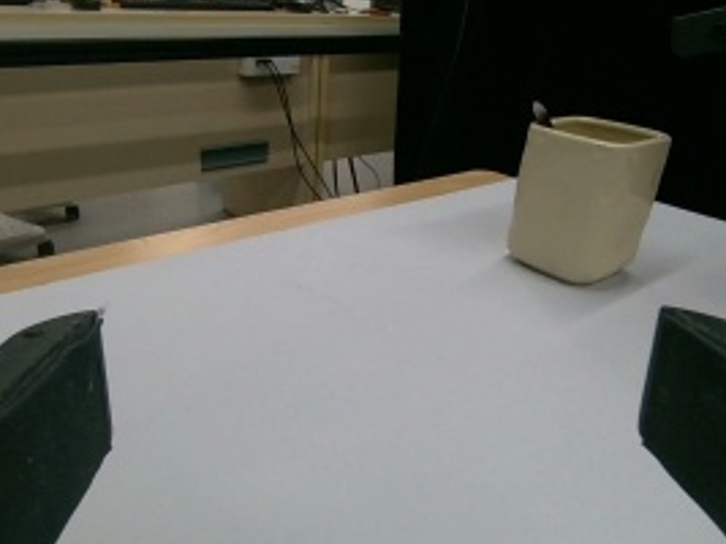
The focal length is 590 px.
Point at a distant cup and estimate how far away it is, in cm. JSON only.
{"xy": [588, 199], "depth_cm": 41.0}
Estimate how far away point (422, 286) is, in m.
0.436
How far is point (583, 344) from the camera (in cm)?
37.1
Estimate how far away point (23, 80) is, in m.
1.266
